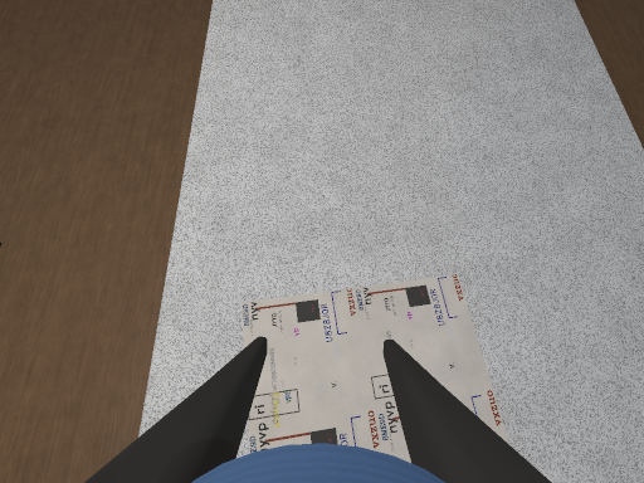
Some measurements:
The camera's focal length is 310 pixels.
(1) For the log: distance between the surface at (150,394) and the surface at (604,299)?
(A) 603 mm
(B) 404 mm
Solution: (A) 603 mm
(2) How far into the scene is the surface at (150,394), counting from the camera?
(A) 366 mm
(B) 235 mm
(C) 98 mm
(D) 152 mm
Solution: (A) 366 mm
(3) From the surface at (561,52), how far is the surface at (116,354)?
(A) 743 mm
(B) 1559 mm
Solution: (B) 1559 mm
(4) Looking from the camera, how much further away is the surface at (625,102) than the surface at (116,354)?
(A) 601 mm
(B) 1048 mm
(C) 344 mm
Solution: (A) 601 mm
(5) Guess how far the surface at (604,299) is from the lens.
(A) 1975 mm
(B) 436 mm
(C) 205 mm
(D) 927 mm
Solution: (B) 436 mm
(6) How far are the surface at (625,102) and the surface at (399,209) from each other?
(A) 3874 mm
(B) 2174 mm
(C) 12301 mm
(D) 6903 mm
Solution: (B) 2174 mm
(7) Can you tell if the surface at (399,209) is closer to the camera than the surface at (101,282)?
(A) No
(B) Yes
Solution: (B) Yes
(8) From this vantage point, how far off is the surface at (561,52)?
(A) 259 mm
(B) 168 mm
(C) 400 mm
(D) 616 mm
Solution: (D) 616 mm
